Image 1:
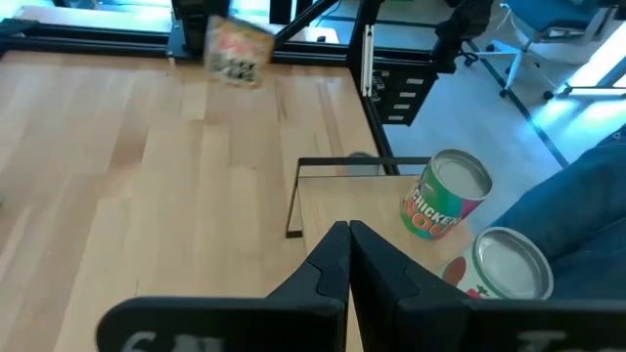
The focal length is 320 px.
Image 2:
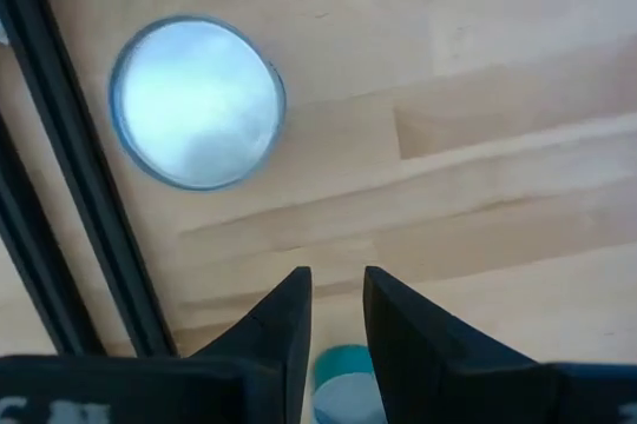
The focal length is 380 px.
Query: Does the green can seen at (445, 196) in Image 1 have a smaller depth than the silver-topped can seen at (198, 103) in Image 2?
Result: no
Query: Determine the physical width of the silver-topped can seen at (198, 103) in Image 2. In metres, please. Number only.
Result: 0.068
